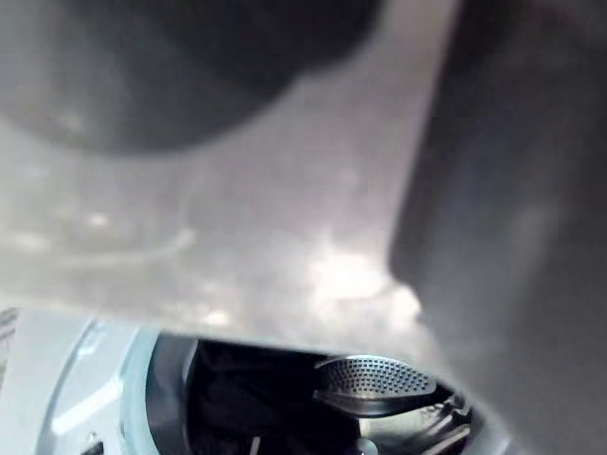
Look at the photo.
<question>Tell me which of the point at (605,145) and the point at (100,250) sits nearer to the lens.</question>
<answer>the point at (605,145)</answer>
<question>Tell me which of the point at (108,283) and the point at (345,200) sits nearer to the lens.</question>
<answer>the point at (345,200)</answer>
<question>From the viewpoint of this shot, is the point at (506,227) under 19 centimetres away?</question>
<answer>yep</answer>
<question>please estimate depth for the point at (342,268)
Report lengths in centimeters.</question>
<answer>roughly 10.6 centimetres</answer>
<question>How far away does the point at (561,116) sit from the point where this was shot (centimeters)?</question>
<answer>roughly 10.6 centimetres</answer>
